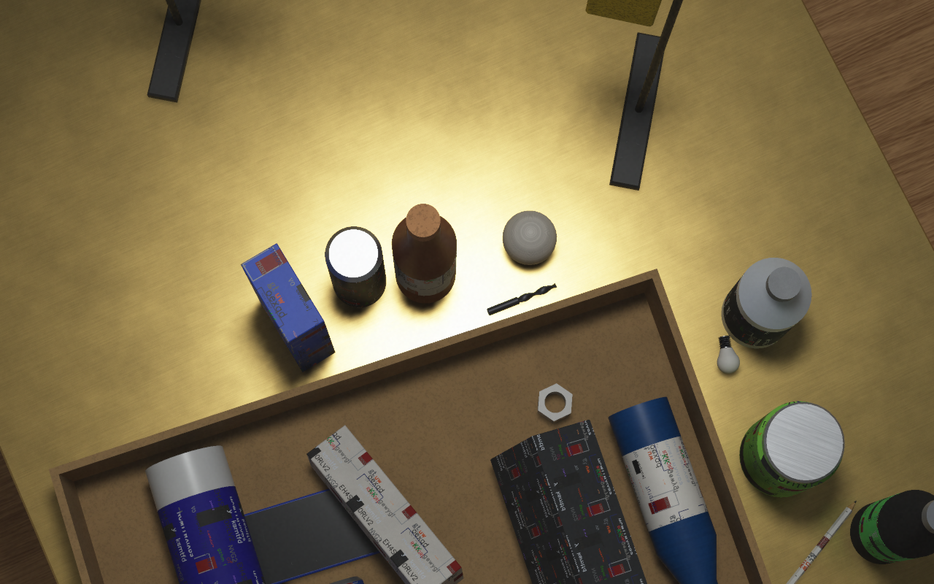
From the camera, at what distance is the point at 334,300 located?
183.4cm

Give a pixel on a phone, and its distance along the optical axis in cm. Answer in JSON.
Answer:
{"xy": [306, 537], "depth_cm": 177.8}

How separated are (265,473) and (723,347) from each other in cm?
46.2

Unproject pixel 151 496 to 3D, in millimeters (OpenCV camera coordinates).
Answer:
(-304, 197, 1792)

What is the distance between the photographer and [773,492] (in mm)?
1768

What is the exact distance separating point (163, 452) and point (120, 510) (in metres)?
0.068

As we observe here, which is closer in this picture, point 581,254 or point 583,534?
point 583,534

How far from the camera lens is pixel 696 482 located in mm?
1759

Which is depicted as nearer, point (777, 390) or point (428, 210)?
point (428, 210)

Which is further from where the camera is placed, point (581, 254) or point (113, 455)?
point (581, 254)

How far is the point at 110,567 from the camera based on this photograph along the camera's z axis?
177.8 centimetres

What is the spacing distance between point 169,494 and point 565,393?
389mm

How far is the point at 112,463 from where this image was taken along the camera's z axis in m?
1.763

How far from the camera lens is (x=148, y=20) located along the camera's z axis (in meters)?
1.886

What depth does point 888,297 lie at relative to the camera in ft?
6.042

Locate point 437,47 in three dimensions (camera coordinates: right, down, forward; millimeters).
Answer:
(-30, -248, 1885)

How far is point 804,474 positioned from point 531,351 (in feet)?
0.988

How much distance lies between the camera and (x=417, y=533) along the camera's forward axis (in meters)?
1.722
